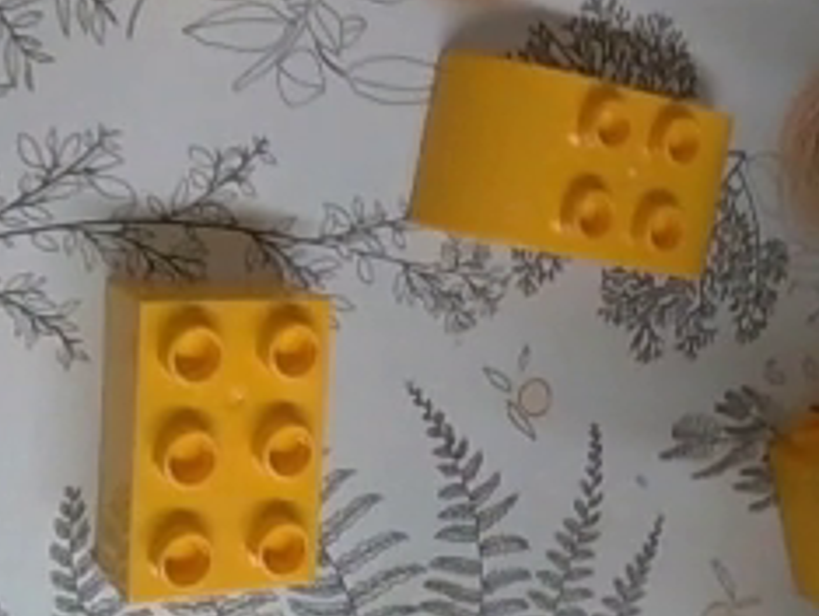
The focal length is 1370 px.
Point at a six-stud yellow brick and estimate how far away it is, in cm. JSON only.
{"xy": [215, 407], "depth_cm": 21.2}
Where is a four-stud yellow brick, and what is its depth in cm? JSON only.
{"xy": [547, 162], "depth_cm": 23.7}
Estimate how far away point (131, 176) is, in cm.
22.1
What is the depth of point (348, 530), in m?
0.248
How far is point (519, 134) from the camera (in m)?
0.237
